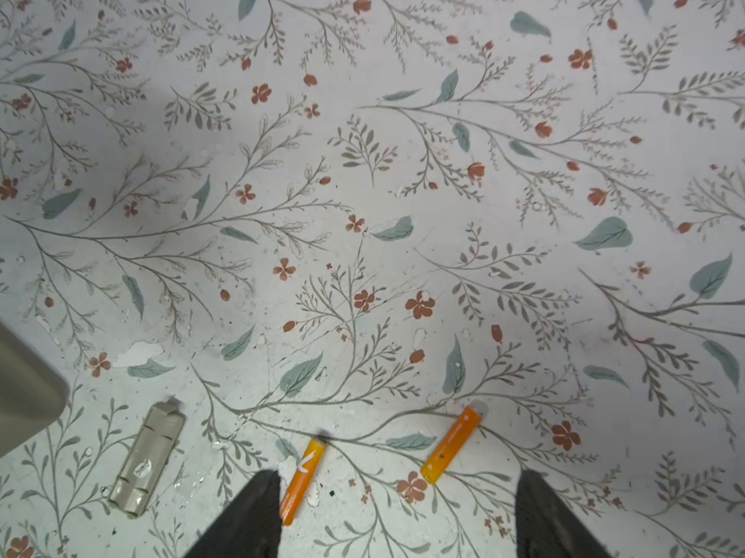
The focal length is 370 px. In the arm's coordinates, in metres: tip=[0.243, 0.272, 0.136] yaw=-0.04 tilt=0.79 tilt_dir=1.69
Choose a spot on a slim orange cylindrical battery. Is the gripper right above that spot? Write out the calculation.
Slim orange cylindrical battery: pixel (469, 419)
Going straight down, the gripper lands at: (425, 445)
Gap right in the image ~ 0.025 m
Gap up in the image ~ 0.014 m
Image right, in the arm's axes = (cos(yaw), sin(yaw)) = (cos(-0.04), sin(-0.04)) = (0.999, -0.040)
Image up, in the arm's axes = (-sin(yaw), cos(yaw)) = (0.040, 0.999)
Move = gap right * image right + gap up * image up = 0.025 * (0.999, -0.040) + 0.014 * (0.040, 0.999) = (0.026, 0.013) m
Goal = tip + move = (0.243, 0.272) + (0.026, 0.013) = (0.269, 0.285) m
Length of the move = sqrt(0.026**2 + 0.013**2) = 0.029 m
Lined up (within 0.02 m)? 0.029 >= 0.02, so no
